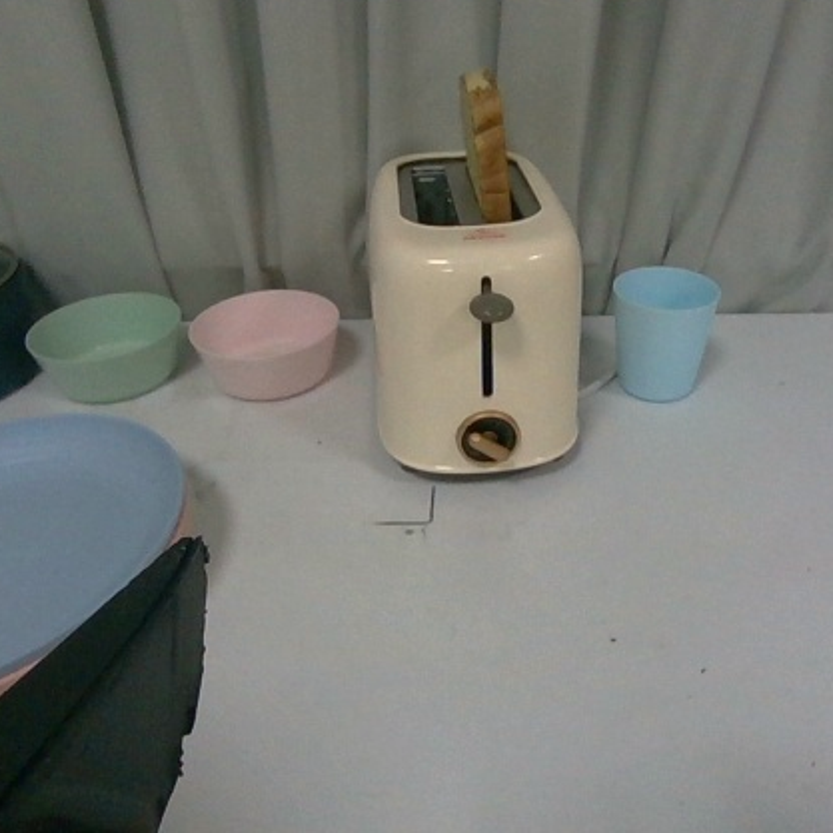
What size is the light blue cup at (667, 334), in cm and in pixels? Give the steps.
True size ≈ 10.4 cm
Edge pixels: (667, 266), (667, 400)
Size in the image = 400 − 266 = 134 px
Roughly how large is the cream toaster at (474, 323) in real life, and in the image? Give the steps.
True size ≈ 18.4 cm
Edge pixels: (474, 194), (474, 472)
Size in the image = 472 − 194 = 278 px
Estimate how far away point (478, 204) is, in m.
0.524
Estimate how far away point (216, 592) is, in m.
0.439
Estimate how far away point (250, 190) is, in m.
0.637
